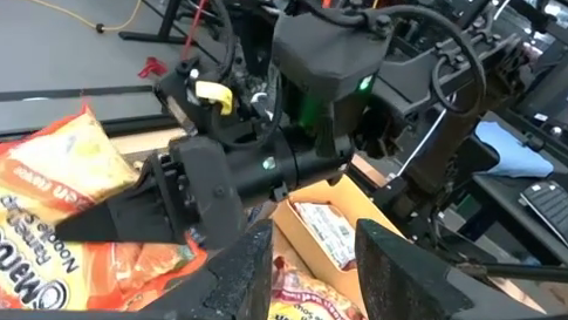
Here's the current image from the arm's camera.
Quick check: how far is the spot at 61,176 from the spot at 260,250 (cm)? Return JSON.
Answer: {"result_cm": 19.8}
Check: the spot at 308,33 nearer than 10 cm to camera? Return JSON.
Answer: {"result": false}
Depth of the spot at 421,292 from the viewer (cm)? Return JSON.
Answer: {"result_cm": 6.7}
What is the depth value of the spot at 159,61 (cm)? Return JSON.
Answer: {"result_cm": 287.9}
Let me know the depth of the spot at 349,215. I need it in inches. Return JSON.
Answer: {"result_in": 24.6}
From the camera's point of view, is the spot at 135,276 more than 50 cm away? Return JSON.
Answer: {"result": false}
